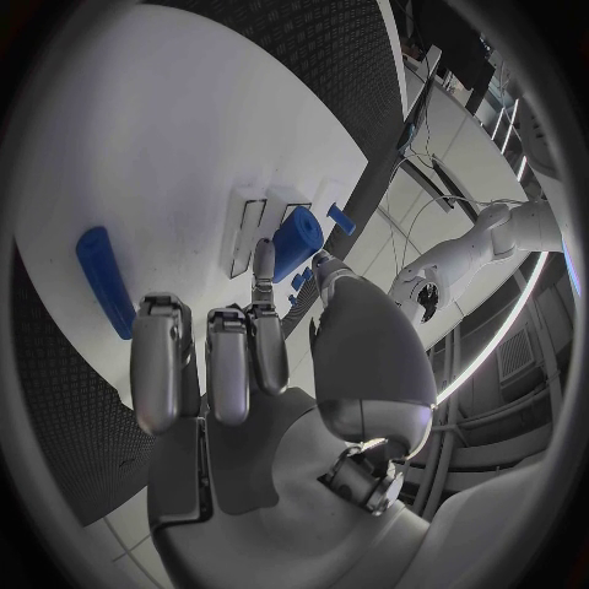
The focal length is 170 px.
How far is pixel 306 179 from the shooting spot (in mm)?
141

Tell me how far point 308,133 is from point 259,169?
0.049 metres

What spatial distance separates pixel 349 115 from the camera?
12.7cm

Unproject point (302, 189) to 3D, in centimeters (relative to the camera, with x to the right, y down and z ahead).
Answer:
(1.2, -7.9, 14.6)

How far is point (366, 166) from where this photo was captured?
0.271 metres

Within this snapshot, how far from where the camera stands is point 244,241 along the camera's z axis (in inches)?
4.35

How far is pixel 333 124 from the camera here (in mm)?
117

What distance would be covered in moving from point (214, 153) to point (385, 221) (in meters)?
1.504

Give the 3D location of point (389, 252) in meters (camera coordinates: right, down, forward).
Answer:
(0.881, -0.292, 1.300)

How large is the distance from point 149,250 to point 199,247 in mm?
33

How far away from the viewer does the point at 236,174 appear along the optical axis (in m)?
0.083

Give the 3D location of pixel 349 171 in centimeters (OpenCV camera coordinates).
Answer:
(8.5, -14.1, 20.6)

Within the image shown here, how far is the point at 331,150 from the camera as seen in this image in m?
0.142

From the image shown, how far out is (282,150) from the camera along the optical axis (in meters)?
0.097

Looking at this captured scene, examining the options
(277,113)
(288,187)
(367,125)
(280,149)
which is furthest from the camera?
(367,125)

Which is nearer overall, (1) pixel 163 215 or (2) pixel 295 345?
(1) pixel 163 215

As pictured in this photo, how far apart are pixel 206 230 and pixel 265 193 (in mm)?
44

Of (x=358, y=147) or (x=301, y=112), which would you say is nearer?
(x=301, y=112)

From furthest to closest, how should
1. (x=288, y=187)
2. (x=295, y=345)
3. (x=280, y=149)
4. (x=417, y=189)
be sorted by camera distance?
(x=295, y=345) → (x=417, y=189) → (x=288, y=187) → (x=280, y=149)

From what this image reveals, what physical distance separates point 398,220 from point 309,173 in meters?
1.407

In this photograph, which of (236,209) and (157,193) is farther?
(236,209)

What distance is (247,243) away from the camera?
0.376 feet

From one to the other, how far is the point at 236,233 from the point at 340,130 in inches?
5.28
